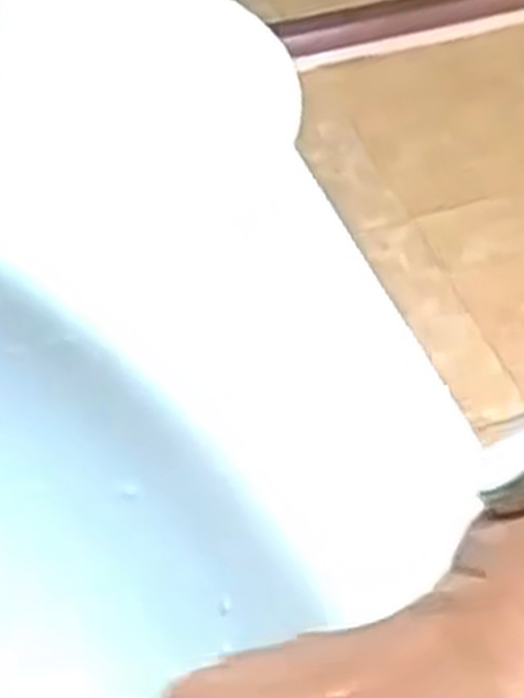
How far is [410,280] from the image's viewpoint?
1412 millimetres

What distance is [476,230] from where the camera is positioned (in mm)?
1472

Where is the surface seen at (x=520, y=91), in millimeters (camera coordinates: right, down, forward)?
(343, -345, 1644)

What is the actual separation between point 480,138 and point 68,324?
1268 mm

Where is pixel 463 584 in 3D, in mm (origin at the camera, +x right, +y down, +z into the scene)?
(39, 46, 245)

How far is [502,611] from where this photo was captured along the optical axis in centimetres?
23.6

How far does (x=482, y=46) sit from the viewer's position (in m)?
1.684

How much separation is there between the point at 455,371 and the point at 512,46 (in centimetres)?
56.4

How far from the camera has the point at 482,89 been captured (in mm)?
1640

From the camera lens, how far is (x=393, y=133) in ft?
5.077

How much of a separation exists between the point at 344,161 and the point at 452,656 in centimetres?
131.4

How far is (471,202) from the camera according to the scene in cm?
149.9

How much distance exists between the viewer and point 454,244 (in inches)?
57.26

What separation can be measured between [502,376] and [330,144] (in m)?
0.380

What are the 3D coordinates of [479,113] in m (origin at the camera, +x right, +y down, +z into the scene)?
(0.284, -0.310, 1.610)

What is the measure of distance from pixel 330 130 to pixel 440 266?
9.57 inches

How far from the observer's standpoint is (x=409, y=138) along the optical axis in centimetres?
154.4
